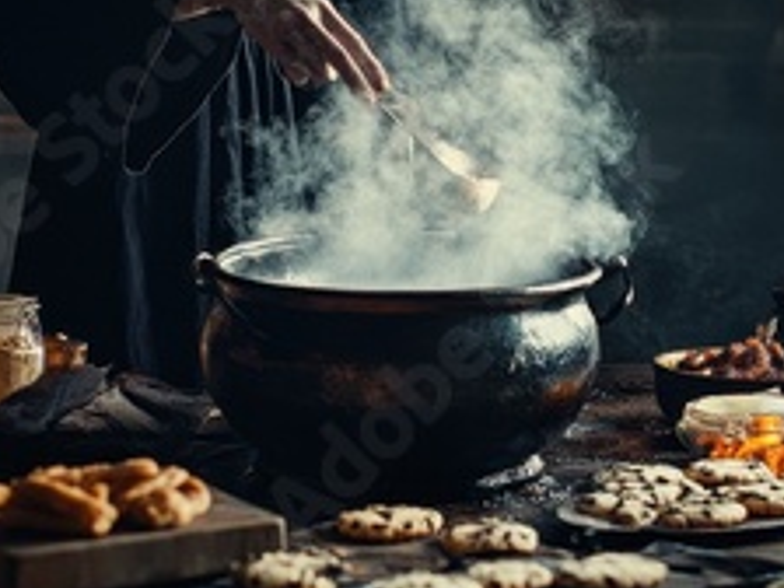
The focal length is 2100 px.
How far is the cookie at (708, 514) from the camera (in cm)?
225.6
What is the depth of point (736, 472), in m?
2.42
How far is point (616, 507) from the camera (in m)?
2.27
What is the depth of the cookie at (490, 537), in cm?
214.1
